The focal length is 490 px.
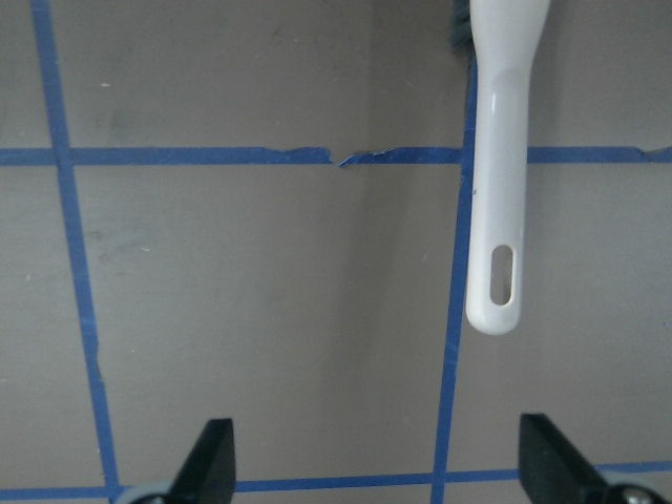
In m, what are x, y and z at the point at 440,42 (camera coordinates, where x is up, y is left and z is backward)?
(0.118, -0.057, -0.271)

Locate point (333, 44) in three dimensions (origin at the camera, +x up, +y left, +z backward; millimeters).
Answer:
(115, 2, -268)

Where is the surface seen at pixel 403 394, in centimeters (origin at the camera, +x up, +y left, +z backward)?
(-9.9, -4.6, -34.1)

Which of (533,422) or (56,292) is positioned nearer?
(533,422)

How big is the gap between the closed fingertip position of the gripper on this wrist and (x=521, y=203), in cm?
12.7

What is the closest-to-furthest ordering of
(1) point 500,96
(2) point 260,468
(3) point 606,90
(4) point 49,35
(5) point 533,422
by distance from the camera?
(5) point 533,422, (1) point 500,96, (4) point 49,35, (3) point 606,90, (2) point 260,468

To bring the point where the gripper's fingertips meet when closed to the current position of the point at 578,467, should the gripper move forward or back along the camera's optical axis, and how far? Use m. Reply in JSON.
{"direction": "back", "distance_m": 0.047}

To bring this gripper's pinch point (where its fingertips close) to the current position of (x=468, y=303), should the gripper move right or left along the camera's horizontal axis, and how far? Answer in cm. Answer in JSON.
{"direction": "right", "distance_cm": 5.0}

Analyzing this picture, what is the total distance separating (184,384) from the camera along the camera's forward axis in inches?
12.95

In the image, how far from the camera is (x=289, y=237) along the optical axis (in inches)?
11.85

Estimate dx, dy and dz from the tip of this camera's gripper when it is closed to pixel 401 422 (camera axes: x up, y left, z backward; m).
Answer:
(-0.063, -0.034, -0.188)

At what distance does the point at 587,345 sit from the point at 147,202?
0.305 m

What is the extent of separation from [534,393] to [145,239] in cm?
28.4

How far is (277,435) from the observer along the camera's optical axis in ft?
1.135

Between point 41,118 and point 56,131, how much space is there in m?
0.010

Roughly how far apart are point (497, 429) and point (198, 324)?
226mm

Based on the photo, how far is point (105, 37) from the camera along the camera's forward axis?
10.27 inches

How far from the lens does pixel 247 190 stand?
29.1 centimetres

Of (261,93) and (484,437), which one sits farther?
(484,437)

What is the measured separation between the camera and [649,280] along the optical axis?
324 millimetres

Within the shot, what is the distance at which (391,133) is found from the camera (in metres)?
0.285

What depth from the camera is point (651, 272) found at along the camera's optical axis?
1.058ft

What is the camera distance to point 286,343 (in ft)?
1.062

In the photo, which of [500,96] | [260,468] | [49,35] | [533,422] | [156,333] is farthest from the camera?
[260,468]

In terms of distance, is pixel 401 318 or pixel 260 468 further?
pixel 260 468

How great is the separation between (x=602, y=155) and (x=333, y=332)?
20.0 centimetres

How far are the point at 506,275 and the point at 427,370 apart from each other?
0.427ft
